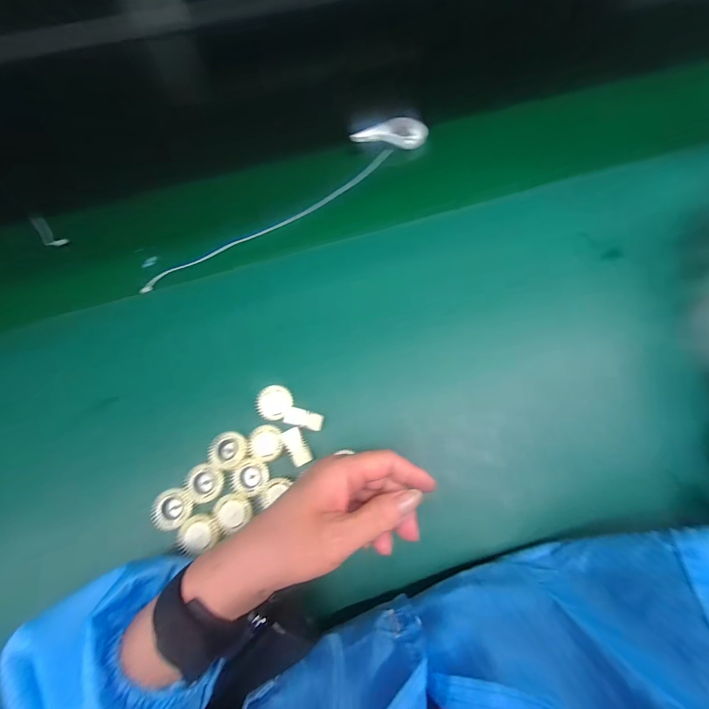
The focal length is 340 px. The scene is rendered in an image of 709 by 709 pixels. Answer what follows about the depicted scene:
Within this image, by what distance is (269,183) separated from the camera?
41.28 inches

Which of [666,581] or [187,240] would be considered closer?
[666,581]

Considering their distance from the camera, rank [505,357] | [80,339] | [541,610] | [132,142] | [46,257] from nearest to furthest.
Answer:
[541,610] < [505,357] < [80,339] < [46,257] < [132,142]

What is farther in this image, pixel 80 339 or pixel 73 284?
pixel 73 284

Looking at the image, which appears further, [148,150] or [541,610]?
[148,150]

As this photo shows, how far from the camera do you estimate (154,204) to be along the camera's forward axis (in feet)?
3.010

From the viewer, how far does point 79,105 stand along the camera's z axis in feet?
2.476

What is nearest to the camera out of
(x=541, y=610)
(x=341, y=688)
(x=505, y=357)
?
(x=341, y=688)

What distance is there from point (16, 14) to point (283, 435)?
3.227 ft

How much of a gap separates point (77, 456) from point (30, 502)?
103 millimetres

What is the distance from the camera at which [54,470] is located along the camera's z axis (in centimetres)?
56.1

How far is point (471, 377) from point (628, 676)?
435mm

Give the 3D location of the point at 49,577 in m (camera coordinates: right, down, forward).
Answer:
(-0.453, 0.331, 0.498)

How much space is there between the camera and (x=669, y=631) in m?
0.183

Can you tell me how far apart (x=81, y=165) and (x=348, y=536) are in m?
1.011

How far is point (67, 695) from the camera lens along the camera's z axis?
185 mm

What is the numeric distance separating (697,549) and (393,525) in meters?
0.185

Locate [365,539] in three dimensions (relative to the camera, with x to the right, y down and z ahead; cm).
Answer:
(0.7, 11.1, 20.1)

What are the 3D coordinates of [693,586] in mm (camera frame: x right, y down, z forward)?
(187, 129, 185)

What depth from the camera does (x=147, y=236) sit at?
0.899m

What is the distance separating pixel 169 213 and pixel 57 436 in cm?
65.0

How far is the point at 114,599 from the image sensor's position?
21.5 cm

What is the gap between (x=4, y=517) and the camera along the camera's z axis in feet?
1.530
